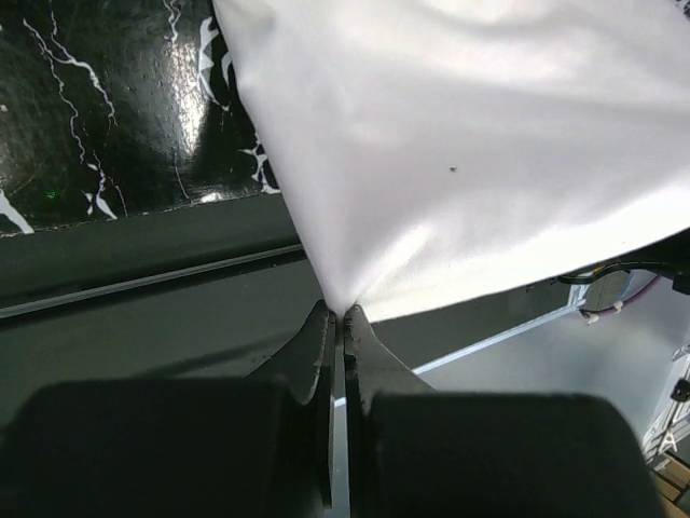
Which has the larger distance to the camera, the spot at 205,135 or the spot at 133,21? The spot at 205,135
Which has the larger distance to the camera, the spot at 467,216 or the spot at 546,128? The spot at 546,128
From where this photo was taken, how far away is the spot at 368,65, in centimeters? 19.4 centimeters
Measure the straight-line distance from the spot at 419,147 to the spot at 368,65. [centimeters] 4.7 centimeters
